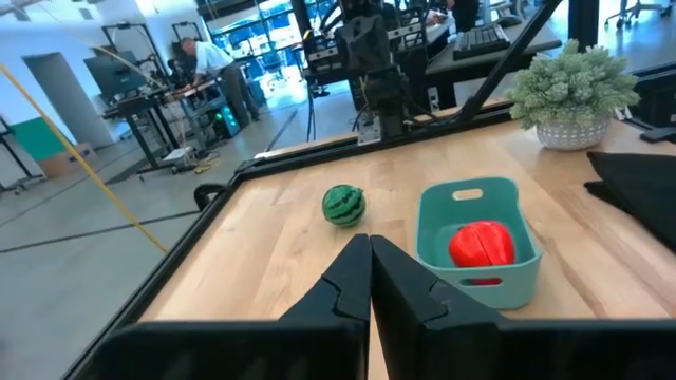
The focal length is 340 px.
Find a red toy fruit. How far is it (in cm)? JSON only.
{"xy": [482, 244], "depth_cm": 30.9}
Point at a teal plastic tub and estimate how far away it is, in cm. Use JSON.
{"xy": [461, 202], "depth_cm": 41.4}
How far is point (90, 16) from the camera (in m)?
4.627
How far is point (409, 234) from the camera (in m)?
0.436
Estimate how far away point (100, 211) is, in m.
3.670
